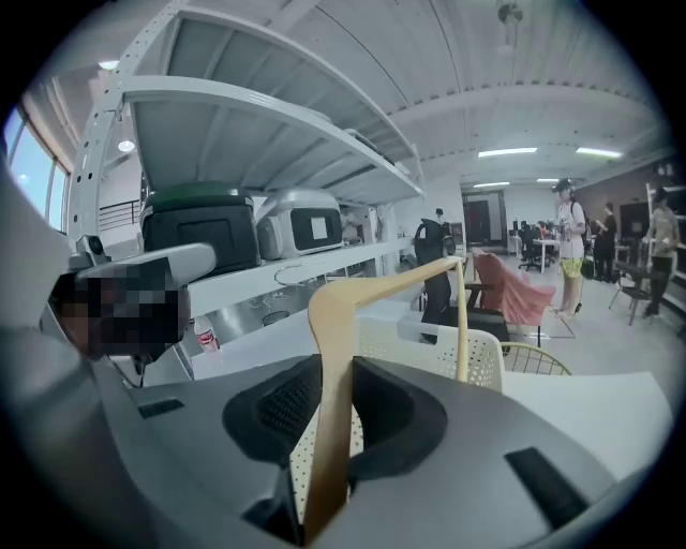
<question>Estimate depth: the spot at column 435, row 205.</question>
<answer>407.9cm or so.</answer>
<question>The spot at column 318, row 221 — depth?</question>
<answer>Close to 57.3cm.</answer>
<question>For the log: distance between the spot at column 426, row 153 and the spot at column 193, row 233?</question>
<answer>roughly 424.1cm</answer>
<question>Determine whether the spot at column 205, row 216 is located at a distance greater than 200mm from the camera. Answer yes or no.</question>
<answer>yes</answer>
